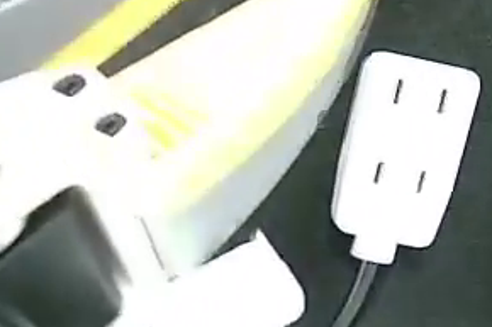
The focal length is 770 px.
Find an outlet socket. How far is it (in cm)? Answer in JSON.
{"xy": [402, 146], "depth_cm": 21.2}
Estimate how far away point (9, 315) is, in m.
0.12
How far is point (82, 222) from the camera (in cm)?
12.0
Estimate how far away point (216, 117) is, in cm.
12.6
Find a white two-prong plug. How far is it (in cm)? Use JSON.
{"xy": [221, 314], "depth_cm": 13.0}
